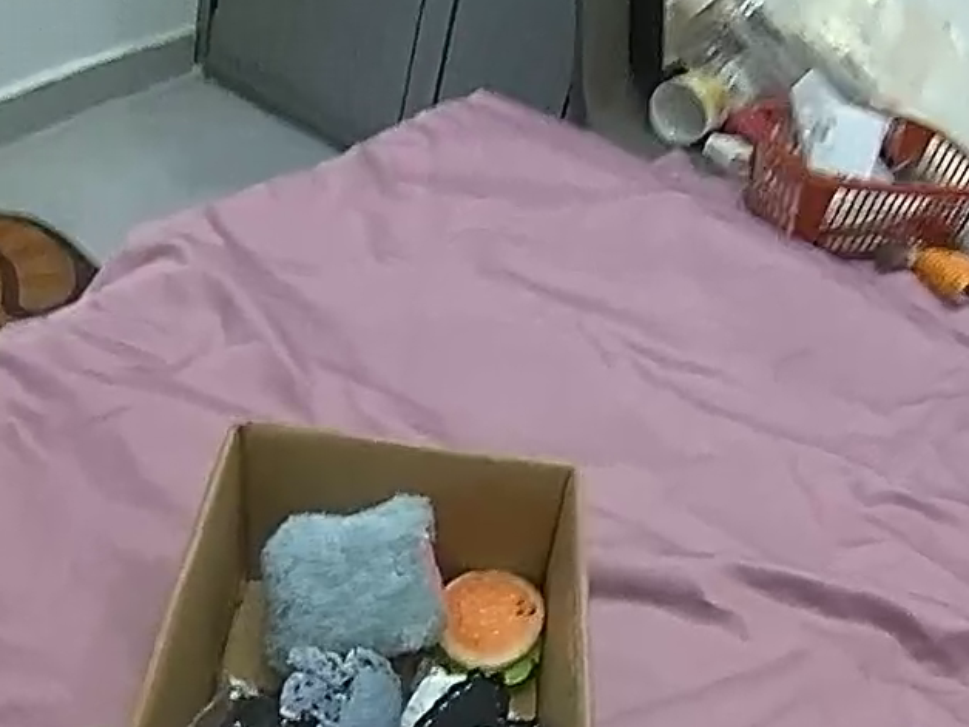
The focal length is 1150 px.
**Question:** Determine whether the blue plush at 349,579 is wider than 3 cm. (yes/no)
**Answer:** yes

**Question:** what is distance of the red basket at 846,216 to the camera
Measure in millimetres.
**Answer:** 854 mm

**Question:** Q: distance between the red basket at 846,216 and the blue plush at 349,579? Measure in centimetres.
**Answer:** 58.0 cm

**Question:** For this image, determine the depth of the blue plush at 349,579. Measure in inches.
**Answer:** 17.1 in

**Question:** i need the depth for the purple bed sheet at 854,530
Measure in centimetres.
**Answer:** 62.0 cm

